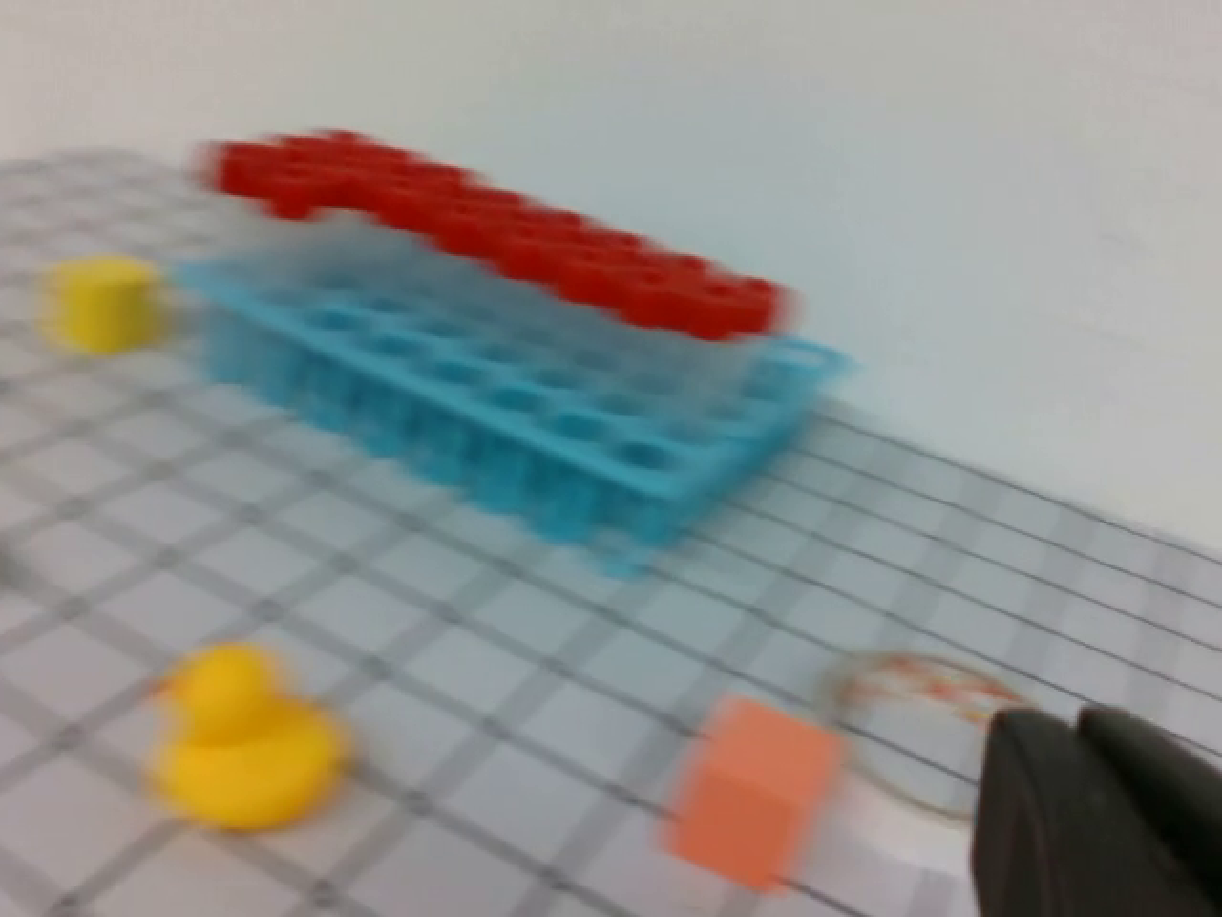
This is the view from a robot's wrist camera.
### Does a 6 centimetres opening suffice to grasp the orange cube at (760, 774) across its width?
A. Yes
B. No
A

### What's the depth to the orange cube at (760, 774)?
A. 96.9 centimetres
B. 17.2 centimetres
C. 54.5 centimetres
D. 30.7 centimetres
D

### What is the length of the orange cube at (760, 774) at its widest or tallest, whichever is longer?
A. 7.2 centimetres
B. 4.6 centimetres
B

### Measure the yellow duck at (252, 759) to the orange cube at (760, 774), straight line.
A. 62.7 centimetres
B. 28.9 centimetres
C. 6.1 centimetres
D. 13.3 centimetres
D

